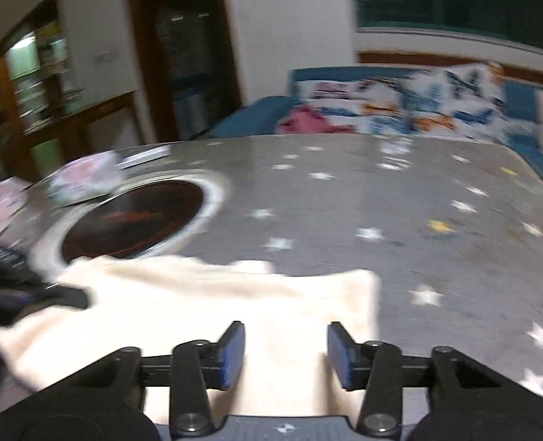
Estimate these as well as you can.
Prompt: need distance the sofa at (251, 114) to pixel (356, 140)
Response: Close to 1.05 m.

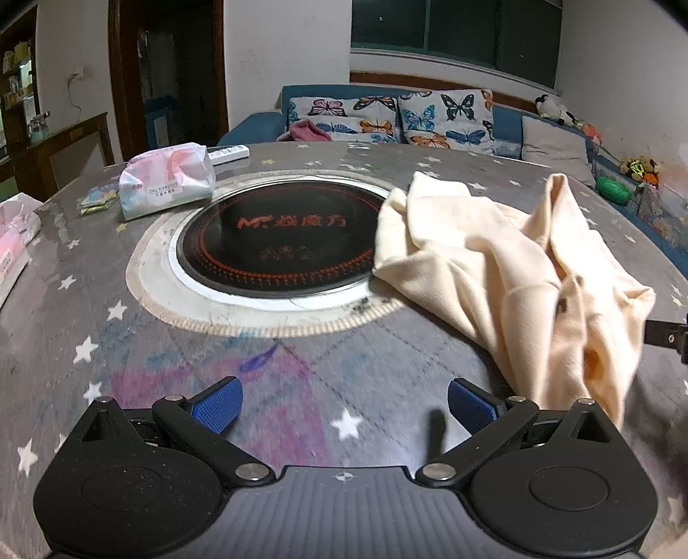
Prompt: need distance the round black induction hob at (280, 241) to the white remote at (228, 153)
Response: Close to 0.29 m.

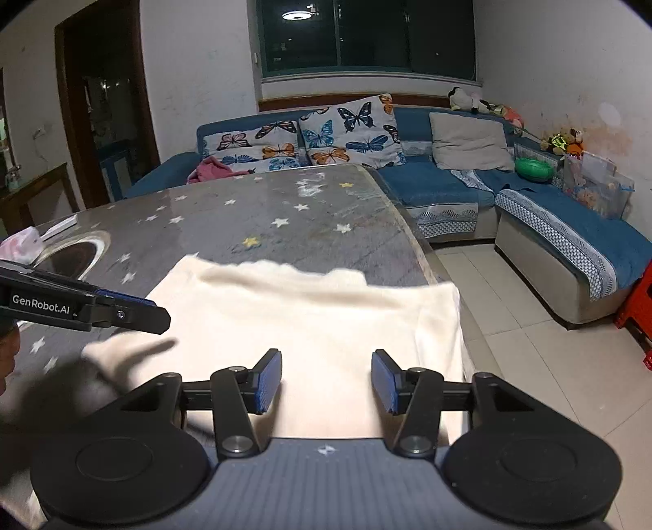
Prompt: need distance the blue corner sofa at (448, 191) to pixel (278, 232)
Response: Close to 1.30 m.

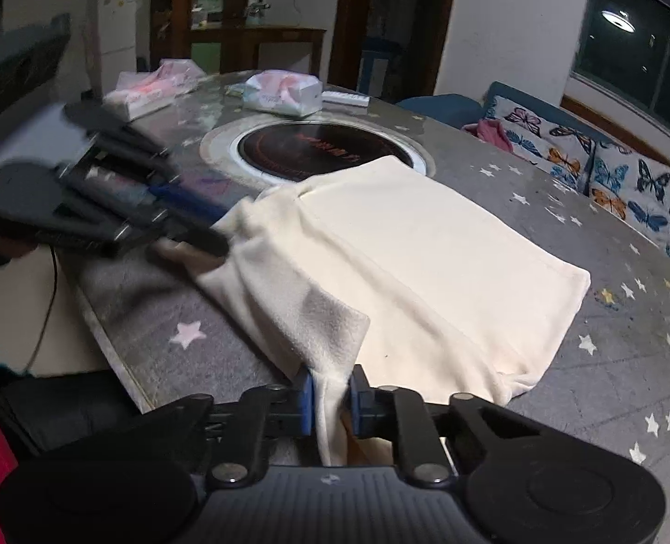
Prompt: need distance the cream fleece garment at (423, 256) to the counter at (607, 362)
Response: Close to 0.19 m.

